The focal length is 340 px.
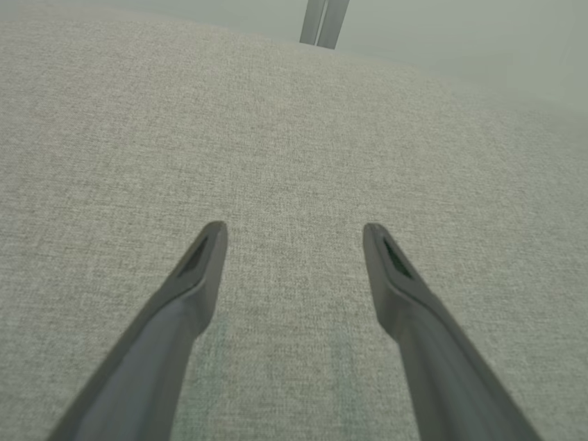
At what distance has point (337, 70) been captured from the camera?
0.307 meters

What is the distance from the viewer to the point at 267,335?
0.133m

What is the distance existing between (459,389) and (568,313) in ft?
0.508

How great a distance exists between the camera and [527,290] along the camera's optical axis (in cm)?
17.4

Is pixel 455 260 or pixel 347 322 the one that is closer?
pixel 347 322

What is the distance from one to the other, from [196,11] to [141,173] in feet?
1.918

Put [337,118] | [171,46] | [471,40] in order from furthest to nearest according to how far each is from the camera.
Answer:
[471,40] → [171,46] → [337,118]

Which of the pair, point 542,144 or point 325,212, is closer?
point 325,212

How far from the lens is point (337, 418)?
0.399 feet

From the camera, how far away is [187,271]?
8.3 centimetres

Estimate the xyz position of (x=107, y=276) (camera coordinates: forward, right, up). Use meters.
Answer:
(0.132, -0.074, -0.022)

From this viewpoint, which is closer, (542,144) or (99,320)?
(99,320)

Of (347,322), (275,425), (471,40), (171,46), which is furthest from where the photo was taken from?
(471,40)

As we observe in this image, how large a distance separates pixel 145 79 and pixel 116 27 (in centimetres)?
10.1

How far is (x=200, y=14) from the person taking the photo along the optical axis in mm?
613

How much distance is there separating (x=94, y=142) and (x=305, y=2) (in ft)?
1.926

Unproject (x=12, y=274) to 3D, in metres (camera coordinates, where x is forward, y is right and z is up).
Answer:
(0.124, -0.108, -0.021)

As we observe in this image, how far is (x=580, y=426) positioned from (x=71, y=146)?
0.883 ft

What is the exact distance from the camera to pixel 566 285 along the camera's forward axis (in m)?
0.183

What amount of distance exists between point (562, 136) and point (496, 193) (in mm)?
167

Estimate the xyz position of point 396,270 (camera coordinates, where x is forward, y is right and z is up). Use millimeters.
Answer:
(88, 26, -13)

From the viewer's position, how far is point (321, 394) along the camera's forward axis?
125 mm

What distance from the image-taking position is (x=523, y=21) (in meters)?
0.668
